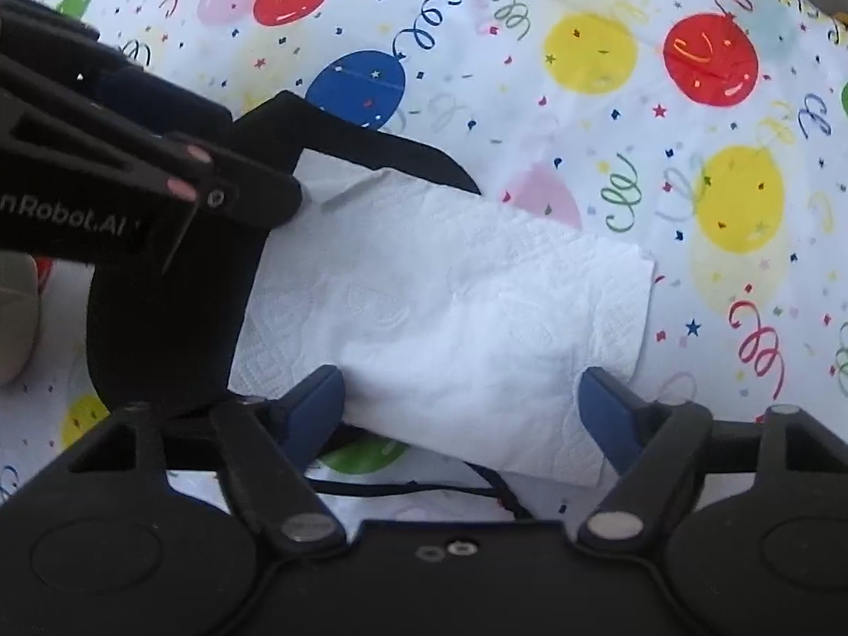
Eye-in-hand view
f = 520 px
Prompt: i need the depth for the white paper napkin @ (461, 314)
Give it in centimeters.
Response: The depth of the white paper napkin @ (461, 314) is 17 centimeters.

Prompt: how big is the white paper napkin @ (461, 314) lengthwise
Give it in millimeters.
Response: The estimate for the length of the white paper napkin @ (461, 314) is 129 millimeters.

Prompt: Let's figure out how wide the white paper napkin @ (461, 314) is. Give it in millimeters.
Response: The real-world width of the white paper napkin @ (461, 314) is close to 86 millimeters.

